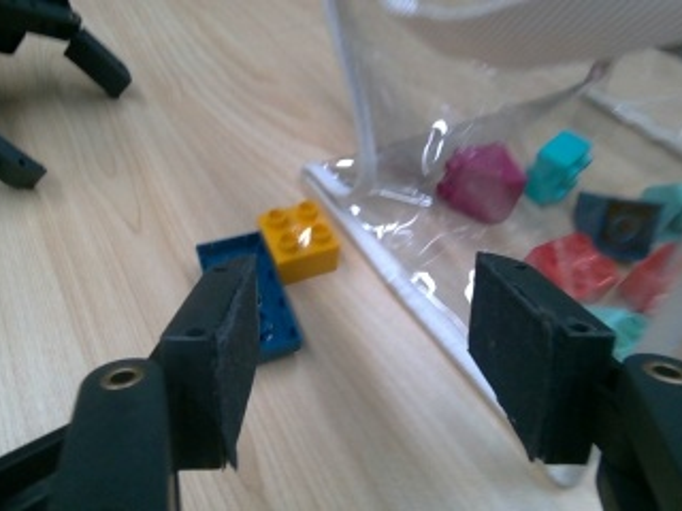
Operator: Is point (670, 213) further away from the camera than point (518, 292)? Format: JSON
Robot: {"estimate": true}
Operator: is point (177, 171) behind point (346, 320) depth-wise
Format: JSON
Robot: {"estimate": true}
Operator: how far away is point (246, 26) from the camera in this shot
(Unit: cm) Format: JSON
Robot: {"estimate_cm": 38.7}
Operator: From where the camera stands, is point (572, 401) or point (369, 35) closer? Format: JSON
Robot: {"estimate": "point (572, 401)"}
